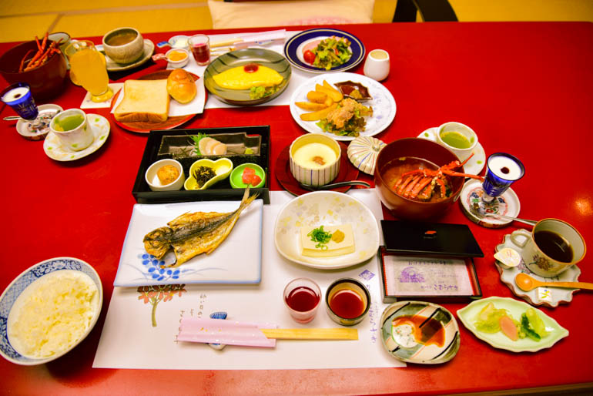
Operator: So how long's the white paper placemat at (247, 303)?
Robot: approx. 0.357 metres
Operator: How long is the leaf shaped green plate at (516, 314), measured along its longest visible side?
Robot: approx. 0.133 metres
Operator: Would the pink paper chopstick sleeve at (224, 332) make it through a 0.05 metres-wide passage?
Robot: yes
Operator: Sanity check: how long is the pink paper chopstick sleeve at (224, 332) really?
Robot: approx. 0.119 metres
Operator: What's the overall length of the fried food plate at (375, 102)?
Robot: approx. 0.202 metres
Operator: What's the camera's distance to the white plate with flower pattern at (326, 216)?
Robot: approx. 0.607 metres
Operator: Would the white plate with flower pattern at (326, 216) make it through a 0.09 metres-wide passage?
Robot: no
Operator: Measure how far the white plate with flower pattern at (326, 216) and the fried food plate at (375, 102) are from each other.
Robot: approx. 0.283 metres
